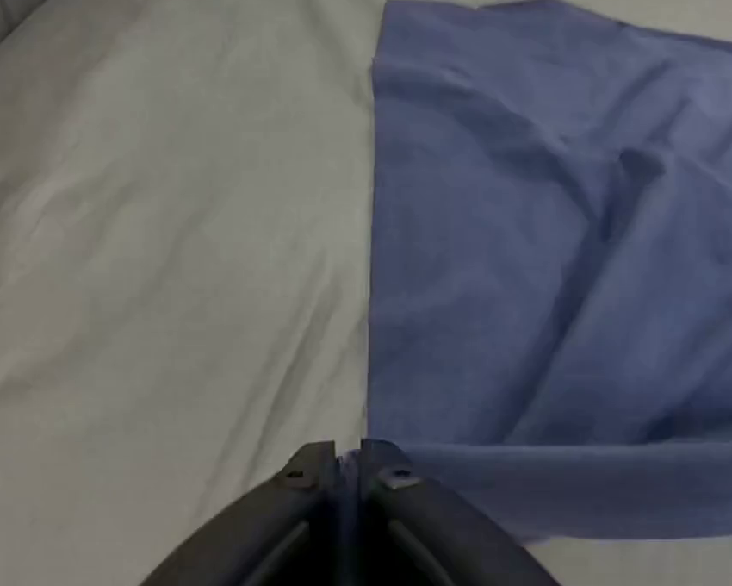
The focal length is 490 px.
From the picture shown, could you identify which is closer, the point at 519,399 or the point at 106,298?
the point at 519,399

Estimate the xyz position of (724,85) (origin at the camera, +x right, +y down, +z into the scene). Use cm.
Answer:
(30.8, -16.6, 31.8)

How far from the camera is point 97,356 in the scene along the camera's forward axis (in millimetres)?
216

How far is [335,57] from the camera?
1.119ft

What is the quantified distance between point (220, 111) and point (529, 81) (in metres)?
0.218

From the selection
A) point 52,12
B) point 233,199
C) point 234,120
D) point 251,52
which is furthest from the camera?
point 52,12

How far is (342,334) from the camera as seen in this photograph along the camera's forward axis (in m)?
0.223

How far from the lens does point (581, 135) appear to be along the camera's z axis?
28.1 centimetres

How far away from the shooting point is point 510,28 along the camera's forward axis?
0.354 metres

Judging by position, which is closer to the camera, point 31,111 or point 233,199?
point 233,199

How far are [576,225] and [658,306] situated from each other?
0.061 metres

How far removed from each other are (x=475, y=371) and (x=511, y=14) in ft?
1.066

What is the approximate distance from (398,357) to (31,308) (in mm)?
199

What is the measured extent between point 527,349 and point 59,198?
0.288 m

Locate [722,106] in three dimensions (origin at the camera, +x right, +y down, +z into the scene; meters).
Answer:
(0.285, -0.139, 0.302)

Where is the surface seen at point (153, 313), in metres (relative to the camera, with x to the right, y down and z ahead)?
(-0.105, 0.012, 0.229)

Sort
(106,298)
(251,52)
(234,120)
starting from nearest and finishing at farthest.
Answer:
(106,298) → (234,120) → (251,52)

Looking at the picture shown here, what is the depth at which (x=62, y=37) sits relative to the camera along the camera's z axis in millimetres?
397

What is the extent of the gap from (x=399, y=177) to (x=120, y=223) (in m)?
0.163

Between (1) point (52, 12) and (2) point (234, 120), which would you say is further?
(1) point (52, 12)

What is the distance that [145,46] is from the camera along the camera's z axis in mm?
367

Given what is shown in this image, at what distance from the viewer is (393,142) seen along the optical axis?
284 mm

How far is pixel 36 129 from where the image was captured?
31.3 cm
